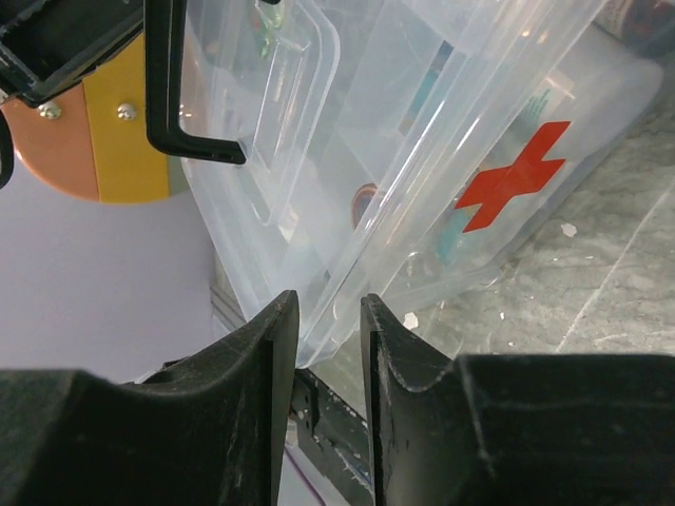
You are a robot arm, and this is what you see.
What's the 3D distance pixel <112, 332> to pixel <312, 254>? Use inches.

roughly 26.3 in

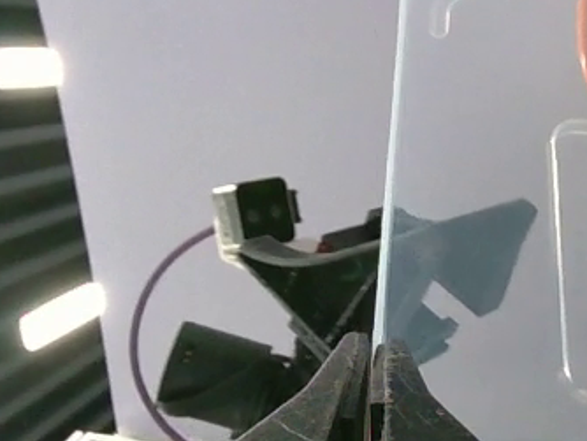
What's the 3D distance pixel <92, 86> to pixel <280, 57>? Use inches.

roughly 9.8 in

